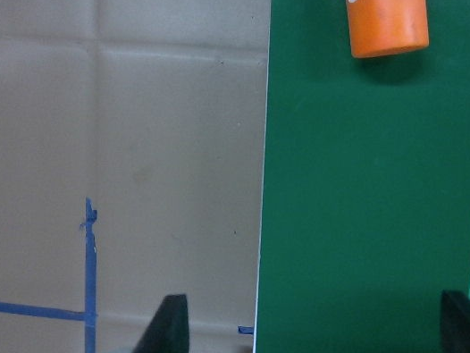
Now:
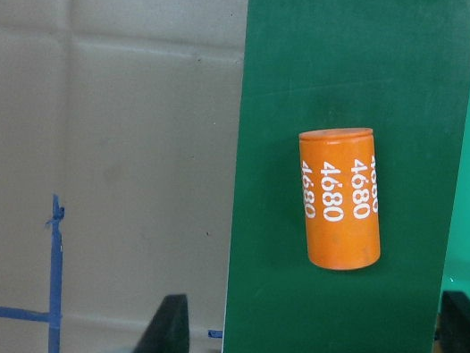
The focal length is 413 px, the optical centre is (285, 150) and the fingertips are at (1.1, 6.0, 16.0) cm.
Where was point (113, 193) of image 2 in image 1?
[144, 195]
